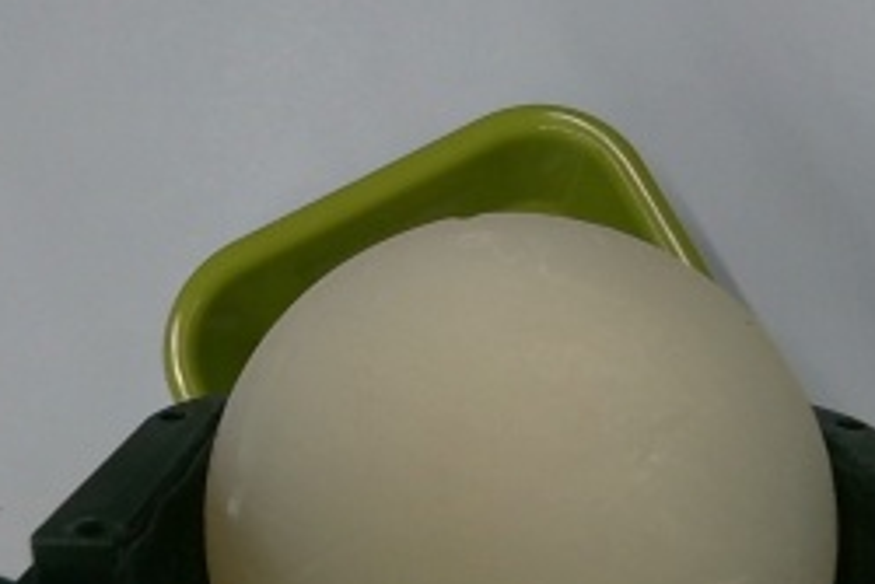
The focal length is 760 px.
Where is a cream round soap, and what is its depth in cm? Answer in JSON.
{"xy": [523, 501], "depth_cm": 6.8}
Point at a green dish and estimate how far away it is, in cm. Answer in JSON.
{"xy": [540, 159], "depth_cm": 13.9}
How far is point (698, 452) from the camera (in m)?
0.070
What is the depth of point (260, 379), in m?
0.076
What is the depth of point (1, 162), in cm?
19.6
